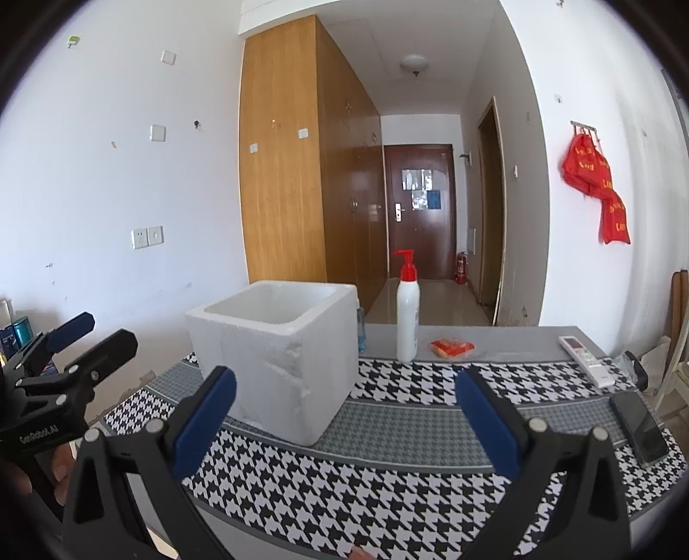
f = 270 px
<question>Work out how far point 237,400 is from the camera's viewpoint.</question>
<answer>Somewhere near 29.9cm.</answer>
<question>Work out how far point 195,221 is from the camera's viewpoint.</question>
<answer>Somewhere near 126.3cm.</answer>
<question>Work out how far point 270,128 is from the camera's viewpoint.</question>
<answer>Somewhere near 140.7cm.</answer>
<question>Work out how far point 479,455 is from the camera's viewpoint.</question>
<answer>Somewhere near 24.2cm.</answer>
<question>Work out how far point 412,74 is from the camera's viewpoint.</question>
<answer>Somewhere near 203.8cm.</answer>
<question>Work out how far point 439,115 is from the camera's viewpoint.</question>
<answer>Somewhere near 313.3cm.</answer>
